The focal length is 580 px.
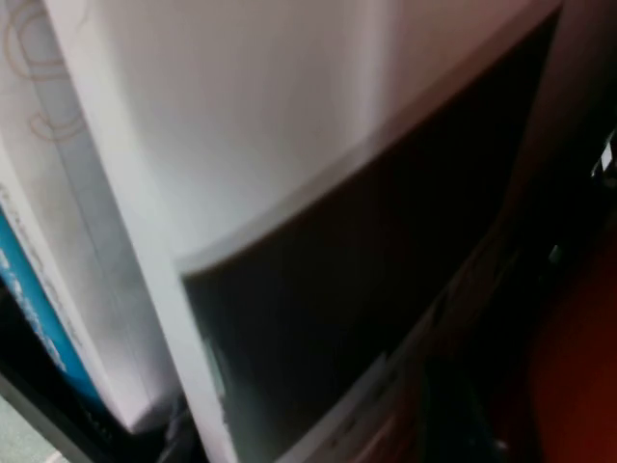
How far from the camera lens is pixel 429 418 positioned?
9.0cm
